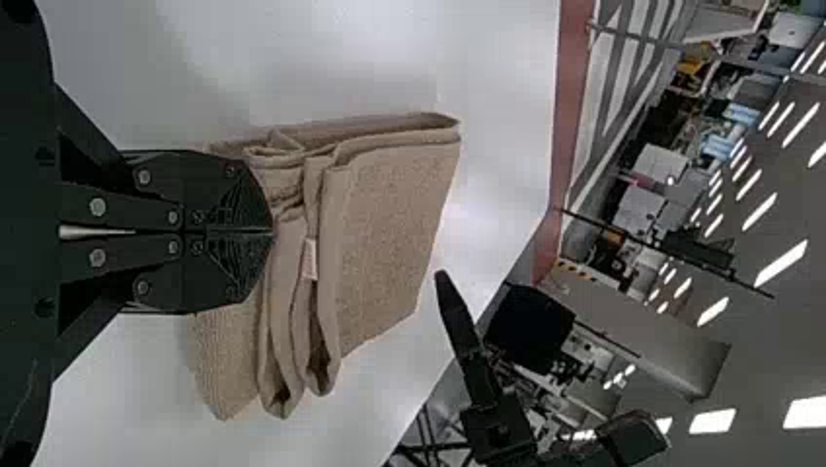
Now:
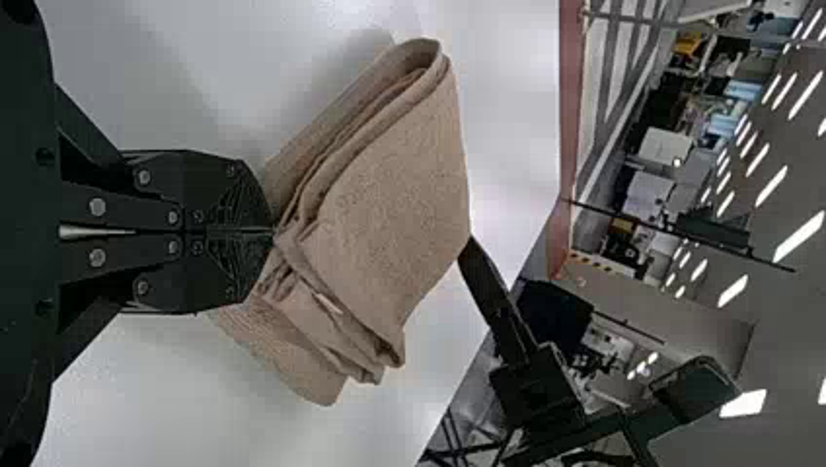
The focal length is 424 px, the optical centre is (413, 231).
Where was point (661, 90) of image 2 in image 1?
[661, 107]
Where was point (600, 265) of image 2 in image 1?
[586, 275]
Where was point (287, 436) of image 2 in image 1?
[263, 429]
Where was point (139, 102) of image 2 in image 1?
[152, 126]
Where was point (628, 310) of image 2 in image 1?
[608, 322]
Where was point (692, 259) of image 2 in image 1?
[677, 276]
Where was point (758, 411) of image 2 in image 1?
[726, 430]
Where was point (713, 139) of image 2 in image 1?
[708, 160]
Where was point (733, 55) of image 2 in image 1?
[734, 79]
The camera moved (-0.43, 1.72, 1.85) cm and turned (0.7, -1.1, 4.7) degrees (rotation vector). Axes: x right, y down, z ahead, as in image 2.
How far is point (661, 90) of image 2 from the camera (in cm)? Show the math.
Same point in image 1: (661, 107)
Lens distortion: small
With the camera's turn undone = (661, 107) rotated by (-0.7, 1.1, -4.7) degrees = (660, 91)
Parallax in x = 660 − 661 = -1 px, too small to triangulate
Depth ≈ 791.8 cm
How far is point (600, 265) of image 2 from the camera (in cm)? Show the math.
Same point in image 1: (586, 275)
Lens distortion: small
With the camera's turn undone = (586, 275) rotated by (-0.7, 1.1, -4.7) degrees = (599, 266)
Parallax in x = 599 − 600 = -1 px, too small to triangulate
Depth ≈ 691.0 cm
